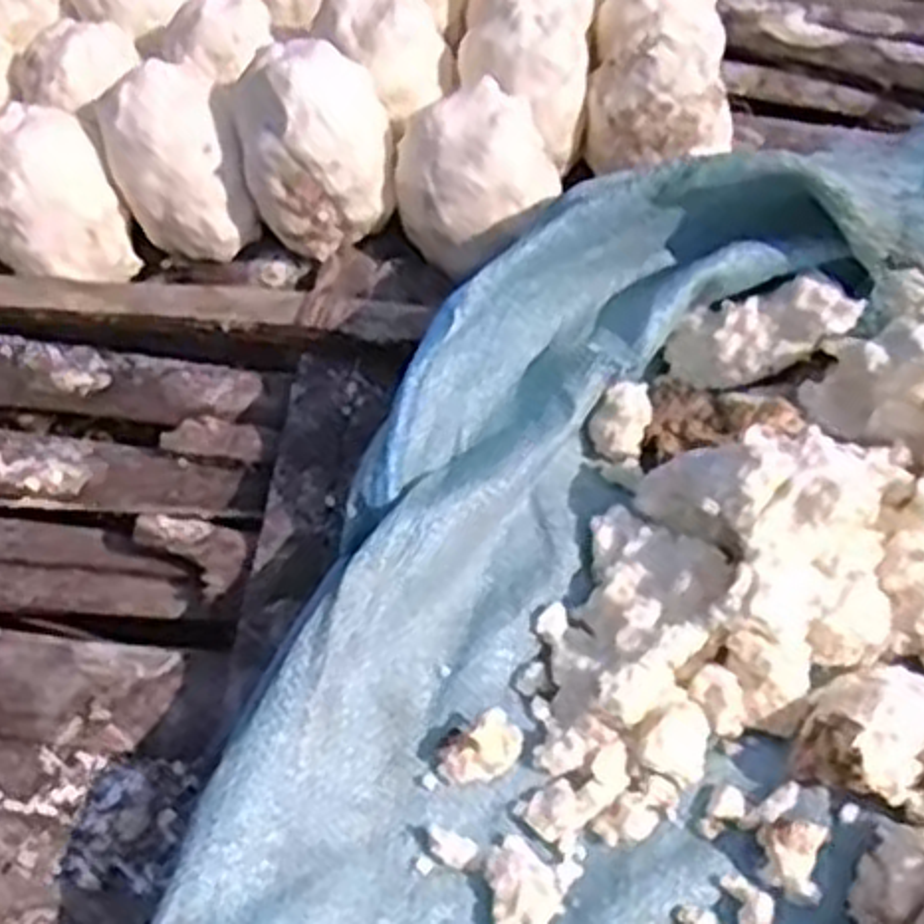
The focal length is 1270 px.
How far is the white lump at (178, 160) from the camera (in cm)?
70.1
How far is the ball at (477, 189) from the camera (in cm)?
68.2
